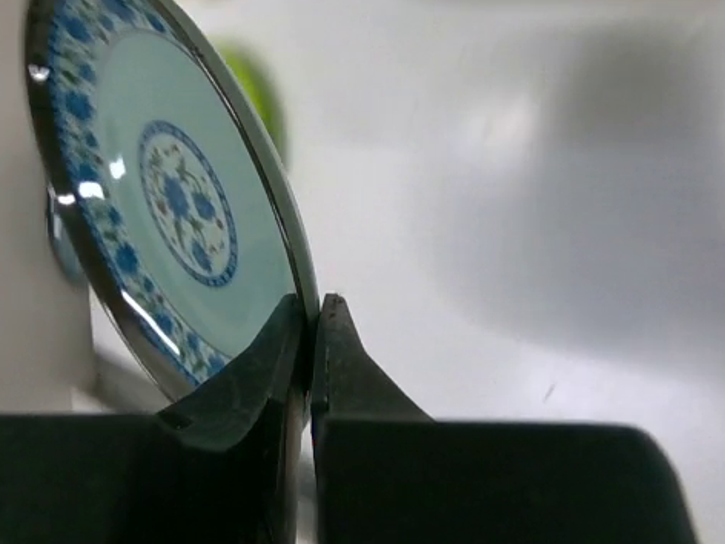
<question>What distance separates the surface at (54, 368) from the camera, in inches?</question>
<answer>About 28.5 inches.</answer>
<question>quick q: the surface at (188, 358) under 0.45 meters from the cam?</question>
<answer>Yes</answer>
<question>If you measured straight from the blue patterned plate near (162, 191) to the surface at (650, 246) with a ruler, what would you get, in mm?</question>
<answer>208 millimeters or so.</answer>
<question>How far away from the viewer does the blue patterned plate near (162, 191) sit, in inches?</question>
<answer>Around 7.6 inches.</answer>
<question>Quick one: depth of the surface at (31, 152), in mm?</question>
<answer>Around 666 millimeters.</answer>
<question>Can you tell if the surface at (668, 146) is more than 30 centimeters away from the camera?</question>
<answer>No</answer>
